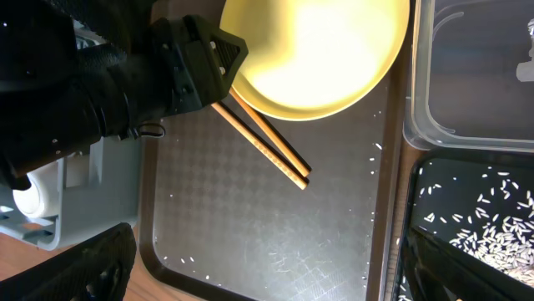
What is the projected distance from the fingertips to the plate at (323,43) along the approach direction? 8.6 inches
Lateral offset direction of the plate relative to the TCP: left or right? Right
up or down in the picture so the gripper points at the plate Up
